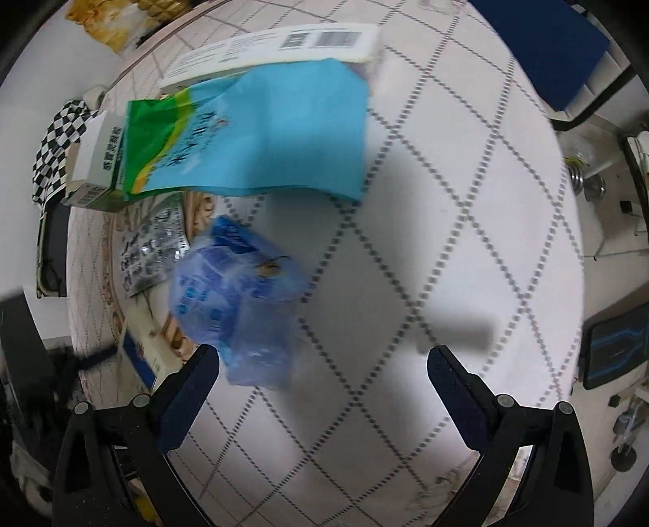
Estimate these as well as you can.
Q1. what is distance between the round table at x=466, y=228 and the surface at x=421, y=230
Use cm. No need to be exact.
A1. Looks like 3 cm.

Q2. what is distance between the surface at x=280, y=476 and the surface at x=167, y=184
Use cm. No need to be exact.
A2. Looks like 24 cm.

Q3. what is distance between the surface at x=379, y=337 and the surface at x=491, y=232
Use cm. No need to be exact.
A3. Looks like 9 cm.

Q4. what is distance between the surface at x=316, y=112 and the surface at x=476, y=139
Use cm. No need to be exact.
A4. Looks like 10 cm.

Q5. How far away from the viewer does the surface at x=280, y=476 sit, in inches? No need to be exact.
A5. It's roughly 6 in from the lens.

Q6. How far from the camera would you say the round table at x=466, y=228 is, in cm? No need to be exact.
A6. About 13 cm from the camera.

